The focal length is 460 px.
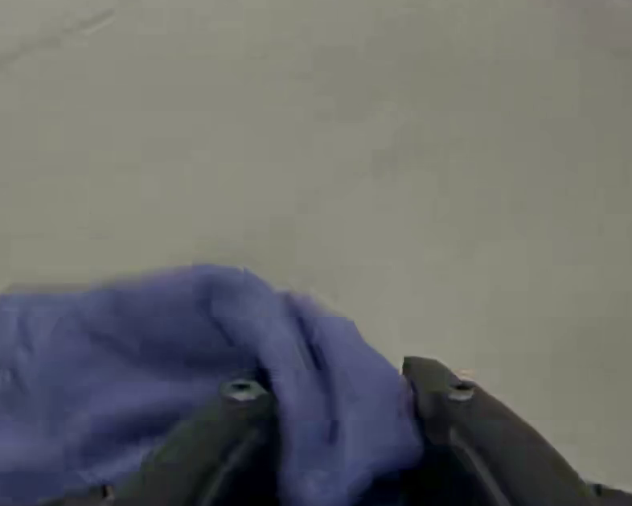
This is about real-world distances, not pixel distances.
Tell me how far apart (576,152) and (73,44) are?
0.696m

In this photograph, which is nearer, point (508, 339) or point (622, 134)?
point (508, 339)

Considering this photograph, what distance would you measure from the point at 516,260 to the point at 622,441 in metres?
0.189

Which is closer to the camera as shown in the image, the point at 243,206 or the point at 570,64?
the point at 243,206

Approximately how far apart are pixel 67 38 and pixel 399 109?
490mm

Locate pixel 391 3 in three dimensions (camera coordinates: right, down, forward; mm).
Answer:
(126, -420, 689)

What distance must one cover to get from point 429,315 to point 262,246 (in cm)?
15.0

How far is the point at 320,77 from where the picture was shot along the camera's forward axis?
1.760 feet

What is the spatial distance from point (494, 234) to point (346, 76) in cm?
27.7

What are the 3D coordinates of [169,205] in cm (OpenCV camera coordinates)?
(-13.4, -4.0, 40.5)

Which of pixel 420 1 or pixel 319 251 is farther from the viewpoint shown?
pixel 420 1

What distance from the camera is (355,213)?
16.43 inches

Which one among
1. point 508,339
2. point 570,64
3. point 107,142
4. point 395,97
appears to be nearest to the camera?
point 508,339

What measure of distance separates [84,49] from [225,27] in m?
0.206

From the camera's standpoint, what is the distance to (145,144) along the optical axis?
0.446m

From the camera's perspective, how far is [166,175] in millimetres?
425

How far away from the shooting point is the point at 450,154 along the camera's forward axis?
18.70 inches

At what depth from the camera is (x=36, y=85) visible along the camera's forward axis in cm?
49.0

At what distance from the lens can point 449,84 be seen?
55.4 cm

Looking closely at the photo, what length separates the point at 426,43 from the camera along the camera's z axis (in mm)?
614

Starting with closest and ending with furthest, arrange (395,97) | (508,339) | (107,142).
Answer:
(508,339)
(107,142)
(395,97)

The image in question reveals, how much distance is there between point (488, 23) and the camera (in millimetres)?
685

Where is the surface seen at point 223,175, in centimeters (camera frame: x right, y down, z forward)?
(-9.0, -7.2, 43.0)
